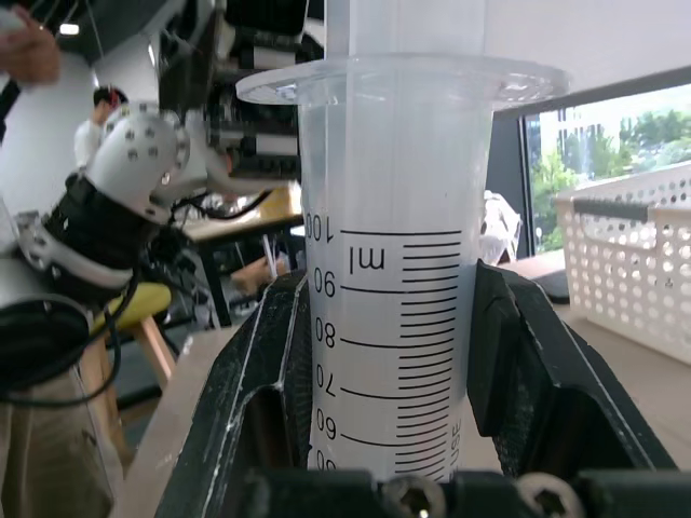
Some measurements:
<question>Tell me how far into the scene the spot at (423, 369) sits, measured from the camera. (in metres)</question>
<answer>~0.079m</answer>
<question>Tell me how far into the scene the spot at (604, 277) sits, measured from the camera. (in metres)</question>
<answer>~0.365m</answer>
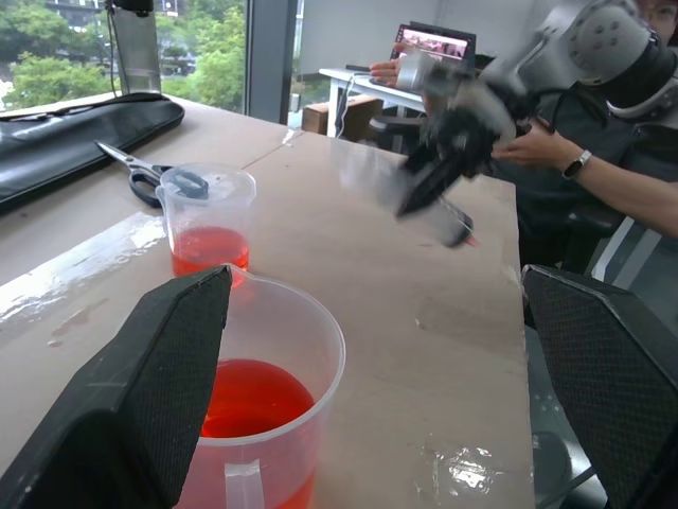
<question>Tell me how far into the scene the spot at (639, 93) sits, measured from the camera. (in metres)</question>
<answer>~0.334m</answer>
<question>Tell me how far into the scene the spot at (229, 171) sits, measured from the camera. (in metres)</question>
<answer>~0.374m</answer>
